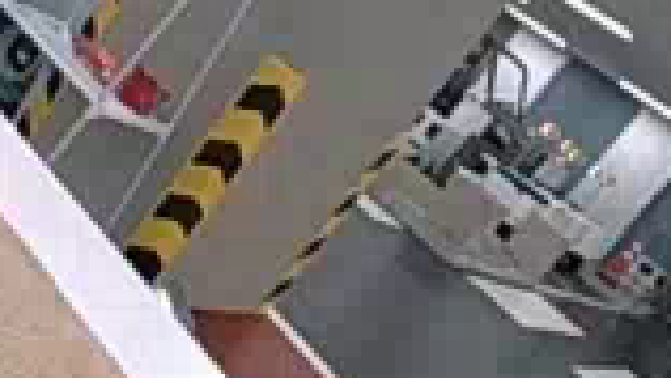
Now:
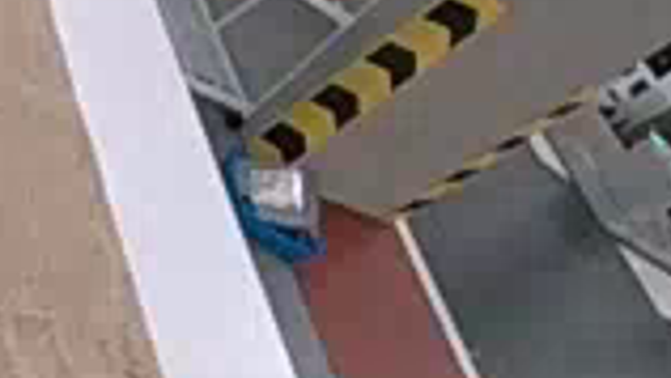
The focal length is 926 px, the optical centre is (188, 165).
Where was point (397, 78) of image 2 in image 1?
[227, 172]
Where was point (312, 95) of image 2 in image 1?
[153, 211]
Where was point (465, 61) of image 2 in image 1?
[282, 139]
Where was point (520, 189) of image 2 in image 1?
[365, 249]
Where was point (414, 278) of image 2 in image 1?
[301, 359]
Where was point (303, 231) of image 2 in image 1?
hidden
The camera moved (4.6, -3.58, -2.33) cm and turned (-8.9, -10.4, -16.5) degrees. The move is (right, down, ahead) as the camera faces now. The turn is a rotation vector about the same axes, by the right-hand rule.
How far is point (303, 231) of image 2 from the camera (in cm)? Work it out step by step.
Match in image 1: hidden, so can't triangulate
Depth by eye ≈ 239.1 cm
